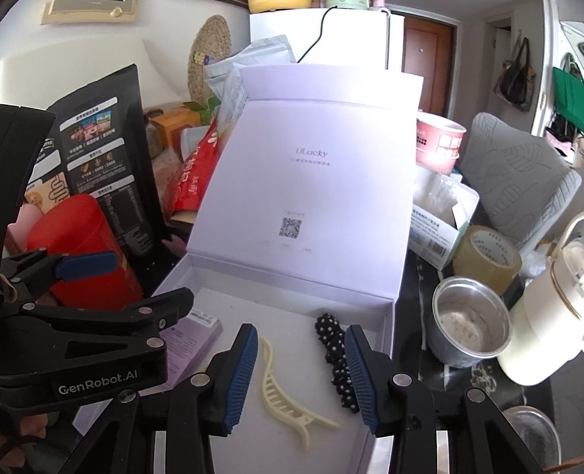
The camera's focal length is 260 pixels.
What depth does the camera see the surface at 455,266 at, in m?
0.310 m.
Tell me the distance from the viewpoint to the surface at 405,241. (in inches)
8.7 in.
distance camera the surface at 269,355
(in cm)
20.8 cm.
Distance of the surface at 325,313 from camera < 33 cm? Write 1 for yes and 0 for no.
1
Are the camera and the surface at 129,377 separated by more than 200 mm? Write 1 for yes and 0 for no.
0
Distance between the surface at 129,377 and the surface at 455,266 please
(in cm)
37.9 cm.
